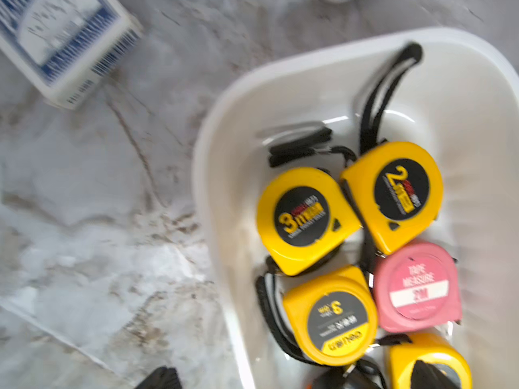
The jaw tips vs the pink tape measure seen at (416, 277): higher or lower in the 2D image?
Lower.
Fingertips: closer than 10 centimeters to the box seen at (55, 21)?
No.
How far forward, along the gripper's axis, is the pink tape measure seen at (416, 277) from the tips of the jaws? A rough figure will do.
9 centimeters.
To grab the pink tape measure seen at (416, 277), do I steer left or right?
Right.
